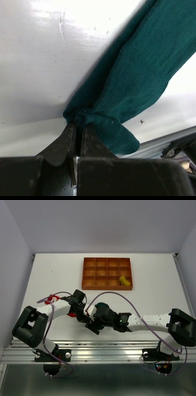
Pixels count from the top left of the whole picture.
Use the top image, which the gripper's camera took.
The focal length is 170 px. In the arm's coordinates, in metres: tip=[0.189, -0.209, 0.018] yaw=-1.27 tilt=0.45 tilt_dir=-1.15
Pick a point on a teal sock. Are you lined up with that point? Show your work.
Teal sock: pixel (143, 72)
Spot straight below the gripper: (75, 114)
Offset right in the image ≈ 0.057 m
Offset up in the image ≈ 0.037 m
Image right, in the arm's axes = (cos(yaw), sin(yaw)) = (cos(-1.27), sin(-1.27)) = (0.296, -0.955)
Image up, in the arm's axes = (-sin(yaw), cos(yaw)) = (0.955, 0.296)
Move = offset right × image right + offset up × image up = 0.057 × (0.296, -0.955) + 0.037 × (0.955, 0.296) = (0.052, -0.043) m
New position = tip + move = (0.189, -0.209) + (0.052, -0.043) = (0.241, -0.252) m
Distance to move = √(0.052² + (-0.043)²) = 0.067 m
Lined up (within 0.02 m)? 0.067 ≥ 0.02, so no
